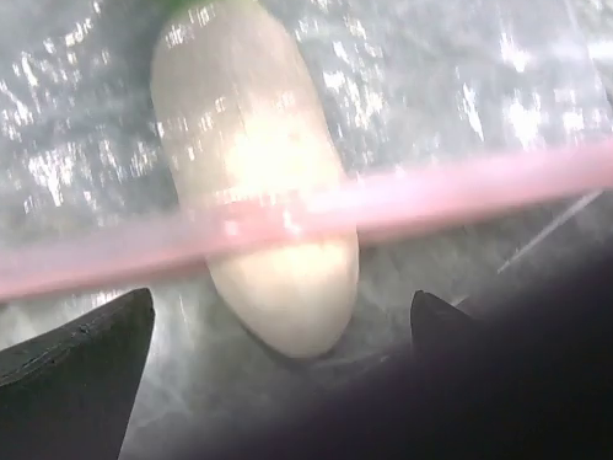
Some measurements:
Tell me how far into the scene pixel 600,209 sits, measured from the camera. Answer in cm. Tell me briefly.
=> Depth: 19.8 cm.
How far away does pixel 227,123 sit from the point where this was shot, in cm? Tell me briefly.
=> 15.8 cm or so.
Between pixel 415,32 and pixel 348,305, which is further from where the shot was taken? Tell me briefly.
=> Pixel 415,32 sits farther back.
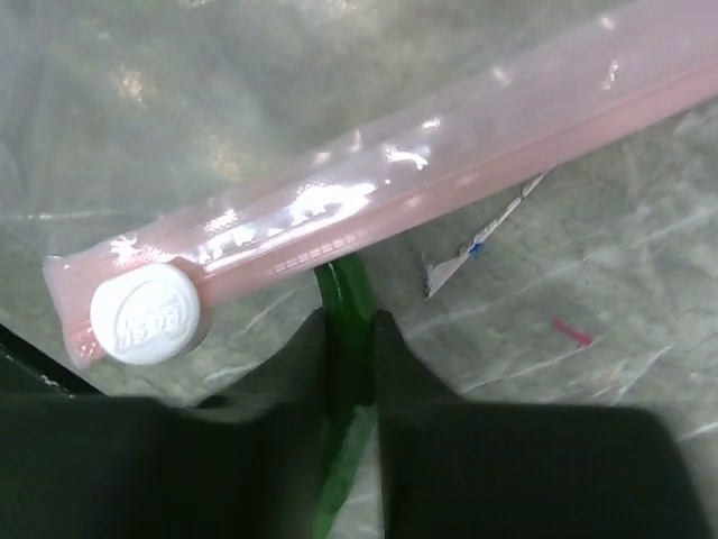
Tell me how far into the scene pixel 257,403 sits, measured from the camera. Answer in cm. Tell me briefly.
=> Depth: 7.4 cm.
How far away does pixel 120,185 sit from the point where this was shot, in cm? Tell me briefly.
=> 14.1 cm or so.
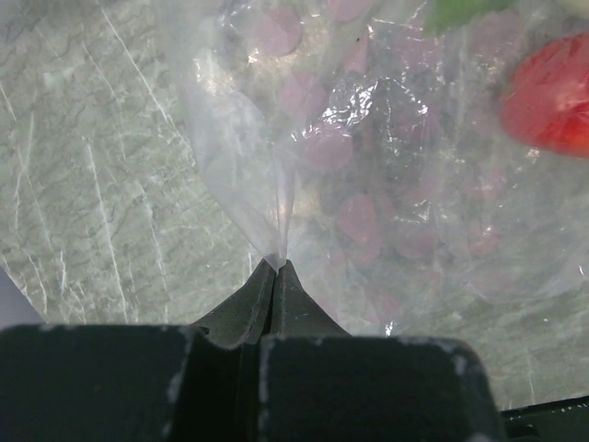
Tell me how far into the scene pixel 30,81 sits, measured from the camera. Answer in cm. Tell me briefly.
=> Depth: 22.7 cm.
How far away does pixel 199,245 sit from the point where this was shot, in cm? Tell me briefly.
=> 26.0 cm or so.
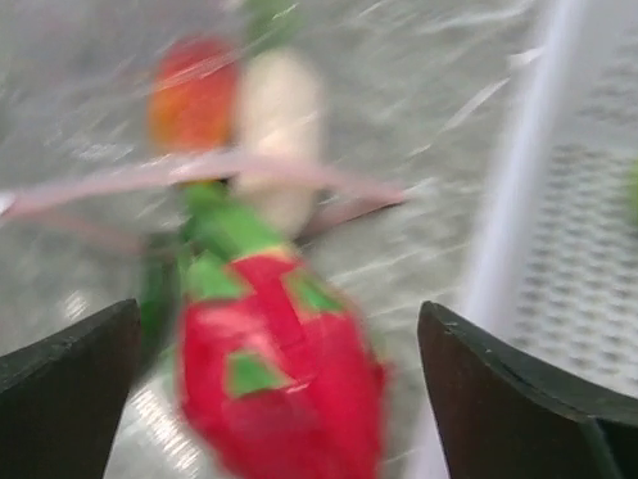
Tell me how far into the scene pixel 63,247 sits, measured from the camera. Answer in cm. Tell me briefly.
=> Depth: 32.0 cm.
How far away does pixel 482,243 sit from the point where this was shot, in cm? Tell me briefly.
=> 20.6 cm or so.
